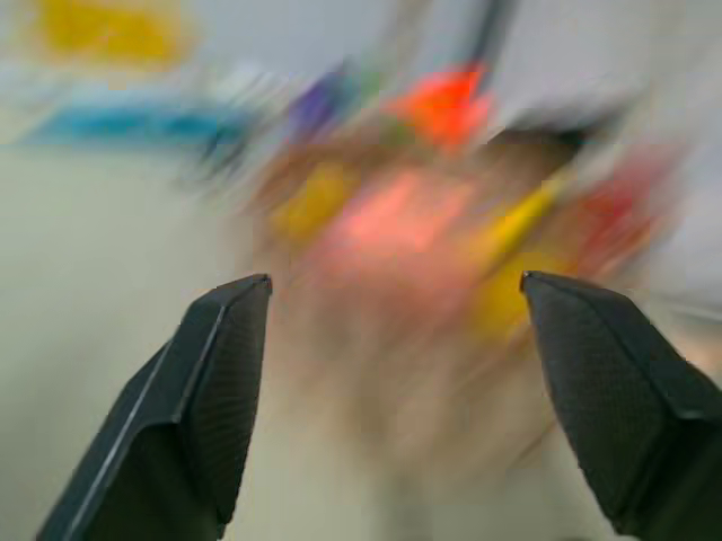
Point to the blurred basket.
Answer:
[384, 339]

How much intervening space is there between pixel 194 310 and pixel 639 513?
0.074m

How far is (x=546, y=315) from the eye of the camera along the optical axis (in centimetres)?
9.1

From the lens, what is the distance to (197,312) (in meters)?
0.073

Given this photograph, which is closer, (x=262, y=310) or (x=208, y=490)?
(x=208, y=490)

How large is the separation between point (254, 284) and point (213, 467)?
36 millimetres

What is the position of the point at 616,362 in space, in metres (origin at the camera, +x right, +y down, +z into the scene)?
(0.039, 0.014, 0.067)

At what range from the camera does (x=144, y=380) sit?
6.2cm

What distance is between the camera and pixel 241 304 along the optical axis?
80mm

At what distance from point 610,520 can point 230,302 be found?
0.231ft

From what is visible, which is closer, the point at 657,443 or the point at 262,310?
the point at 657,443

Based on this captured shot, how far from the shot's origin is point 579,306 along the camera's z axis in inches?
3.06

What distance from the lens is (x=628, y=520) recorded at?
0.065 metres

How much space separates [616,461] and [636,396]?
12 millimetres

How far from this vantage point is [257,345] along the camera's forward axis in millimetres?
90

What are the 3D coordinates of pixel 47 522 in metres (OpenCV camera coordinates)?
(-0.036, 0.030, 0.052)

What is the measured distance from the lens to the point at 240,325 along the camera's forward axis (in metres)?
0.078
